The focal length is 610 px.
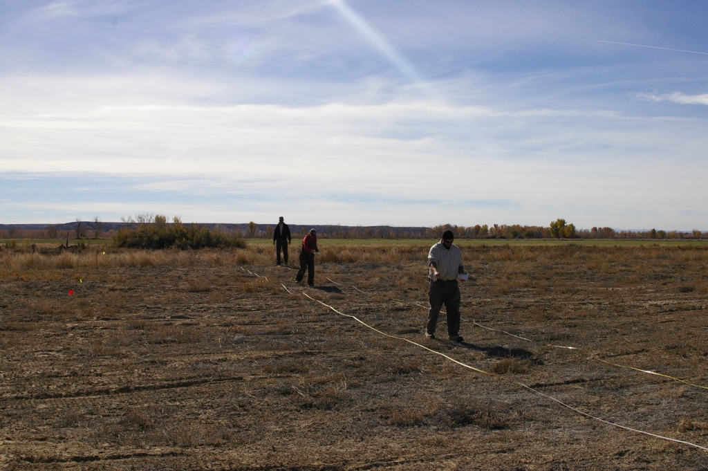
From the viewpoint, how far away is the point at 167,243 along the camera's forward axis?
40.0 m

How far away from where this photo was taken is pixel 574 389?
7.16m

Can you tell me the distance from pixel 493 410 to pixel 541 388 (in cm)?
122

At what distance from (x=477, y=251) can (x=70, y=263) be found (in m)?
29.0

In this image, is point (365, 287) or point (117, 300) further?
point (365, 287)

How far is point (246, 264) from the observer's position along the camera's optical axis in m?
27.0

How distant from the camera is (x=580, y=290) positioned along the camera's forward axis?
713 inches

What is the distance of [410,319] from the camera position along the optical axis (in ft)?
41.2

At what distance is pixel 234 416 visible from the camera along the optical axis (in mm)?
6059

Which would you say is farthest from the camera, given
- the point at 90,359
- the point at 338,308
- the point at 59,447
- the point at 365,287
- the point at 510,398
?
the point at 365,287

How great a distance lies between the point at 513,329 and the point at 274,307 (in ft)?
17.9

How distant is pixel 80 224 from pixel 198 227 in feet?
90.1

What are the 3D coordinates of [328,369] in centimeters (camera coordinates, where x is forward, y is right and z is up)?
(809, -33, -177)

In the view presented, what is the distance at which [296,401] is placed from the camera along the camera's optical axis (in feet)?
21.6

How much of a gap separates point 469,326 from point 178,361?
18.5 ft

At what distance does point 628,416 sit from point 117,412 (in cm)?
510

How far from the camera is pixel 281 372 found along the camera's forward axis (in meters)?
7.89

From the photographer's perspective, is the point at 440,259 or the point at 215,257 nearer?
the point at 440,259

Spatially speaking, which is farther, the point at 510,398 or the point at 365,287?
the point at 365,287

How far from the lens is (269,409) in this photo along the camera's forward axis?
630 centimetres

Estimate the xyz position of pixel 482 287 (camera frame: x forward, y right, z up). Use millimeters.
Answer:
(18969, 3960, -1601)

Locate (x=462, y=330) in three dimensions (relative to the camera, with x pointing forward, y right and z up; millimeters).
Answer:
(11117, 1971, -1727)

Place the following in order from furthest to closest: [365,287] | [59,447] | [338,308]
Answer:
[365,287], [338,308], [59,447]
